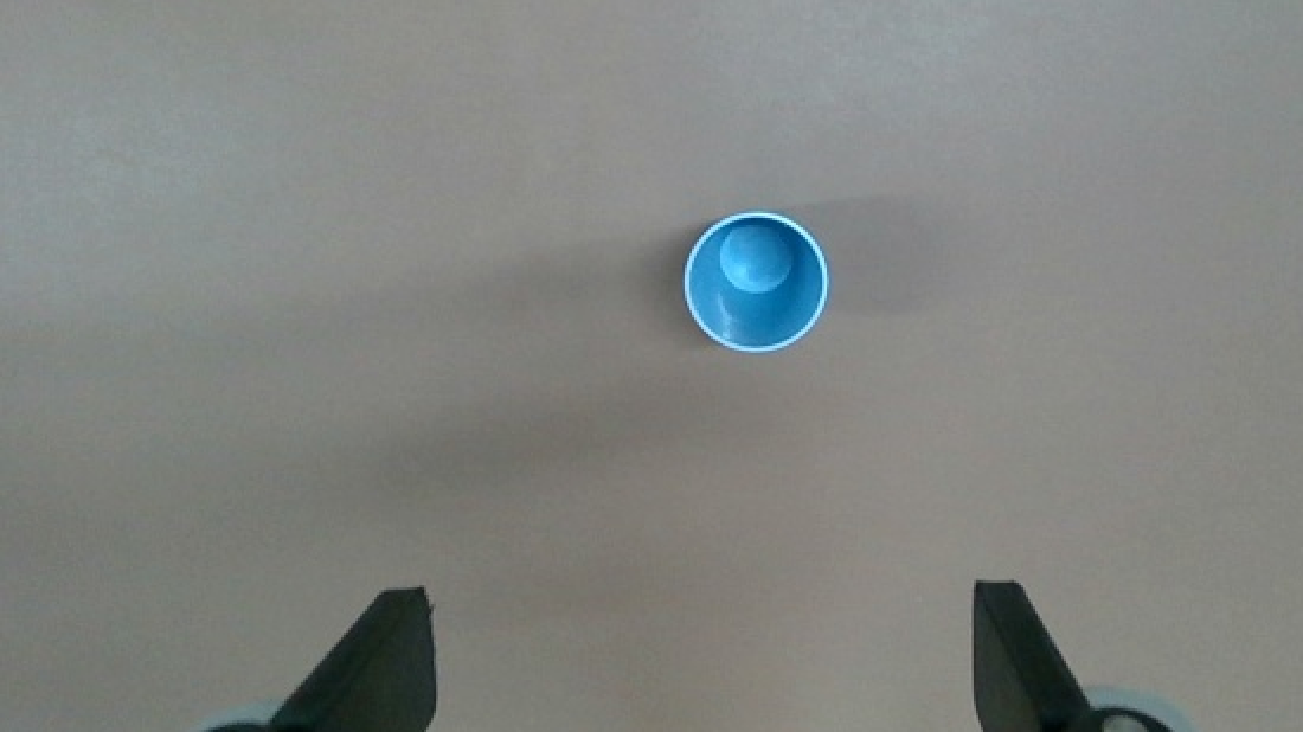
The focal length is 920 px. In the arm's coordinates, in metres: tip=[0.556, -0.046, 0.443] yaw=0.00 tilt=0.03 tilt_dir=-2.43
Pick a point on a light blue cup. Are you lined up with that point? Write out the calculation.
Light blue cup: at (754, 273)
Going straight down, the gripper lands at: (756, 266)
Error right in the picture ≈ -0.001 m
Error up in the picture ≈ -0.004 m
Picture right, in the arm's axes = (cos(yaw), sin(yaw)) = (cos(0.00), sin(0.00)) = (1.000, 0.000)
Picture up, in the arm's axes = (-sin(yaw), cos(yaw)) = (0.000, 1.000)
Move = error right * picture right + error up * picture up = -0.001 * (1.000, 0.000) + (-0.004) * (0.000, 1.000) = (-0.001, -0.004) m
Goal = tip + move = (0.556, -0.046) + (-0.001, -0.004) = (0.555, -0.050) m
Length of the move = sqrt((-0.001)^2 + (-0.004)^2) = 0.004 m
Lined up (within 0.02 m)? 0.004 < 0.02, so yes
